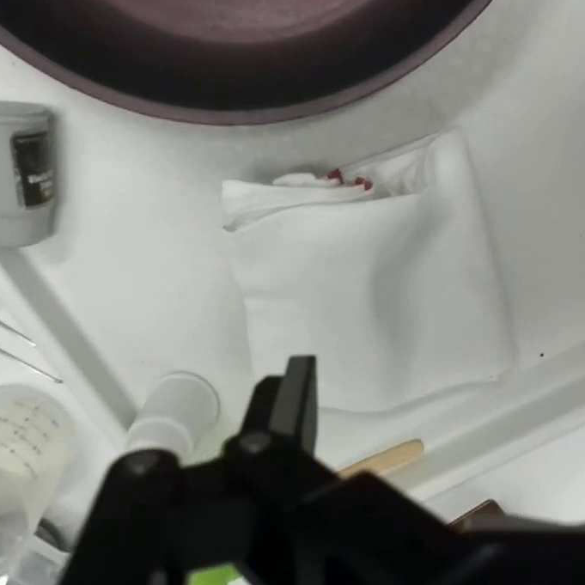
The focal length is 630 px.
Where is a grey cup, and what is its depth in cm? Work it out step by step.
Location: (4, 173)
Endpoints: (0, 100), (0, 246)
Size in the image = 246 - 100 = 146 px
Actual size ~ 7.4 cm
Depth = focal length * actual size / size in the image = 630 * 7.4 / 146 = 31.9 cm
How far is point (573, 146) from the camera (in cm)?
36.0
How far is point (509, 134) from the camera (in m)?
0.36
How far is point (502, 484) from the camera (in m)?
0.43
